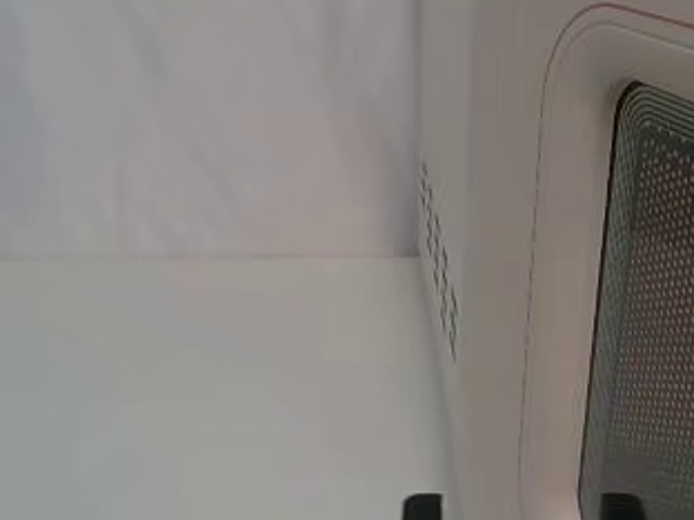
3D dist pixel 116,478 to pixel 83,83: 25.7 centimeters.
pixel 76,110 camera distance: 55.2 centimeters.
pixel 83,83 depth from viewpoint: 54.5 centimeters.
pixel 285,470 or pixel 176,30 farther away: Pixel 176,30.
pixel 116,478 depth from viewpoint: 39.2 centimeters.
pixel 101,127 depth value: 55.7 centimeters.
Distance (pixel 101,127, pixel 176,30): 7.8 centimeters.
